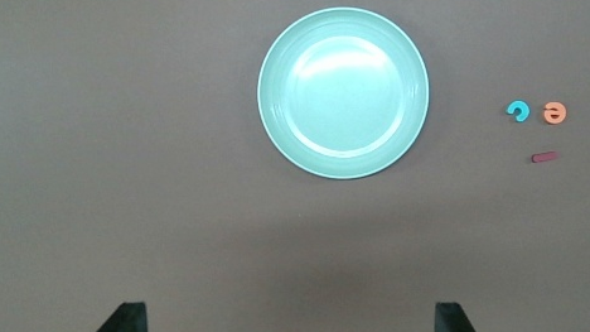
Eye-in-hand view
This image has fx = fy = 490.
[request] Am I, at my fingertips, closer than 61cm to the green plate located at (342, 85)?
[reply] yes
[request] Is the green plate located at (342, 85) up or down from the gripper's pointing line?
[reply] up
